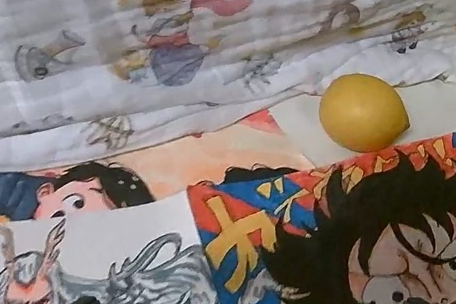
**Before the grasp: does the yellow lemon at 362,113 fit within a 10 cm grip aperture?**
Yes.

